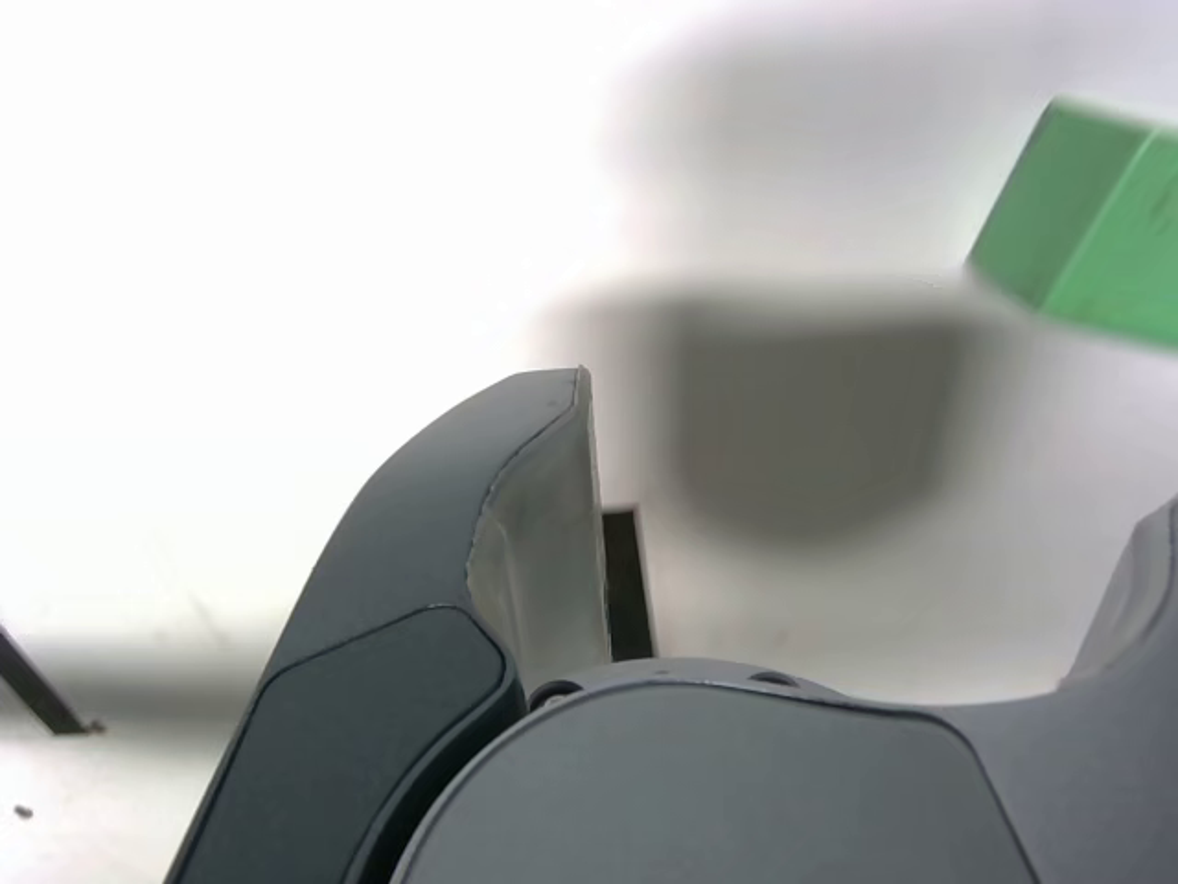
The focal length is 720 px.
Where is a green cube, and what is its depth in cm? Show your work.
Pixel: (1077, 238)
Edge pixels: (1069, 318), (1120, 118)
Size in pixels = sqrt((1120 - 1069)^2 + (318 - 118)^2) = 206 px
True size ≈ 3.9 cm
Depth = focal length * true size / size in pixels = 720 * 3.9 / 206 = 13.6 cm
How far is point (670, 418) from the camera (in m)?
0.22
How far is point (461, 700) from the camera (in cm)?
6.5
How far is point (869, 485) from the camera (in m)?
0.23
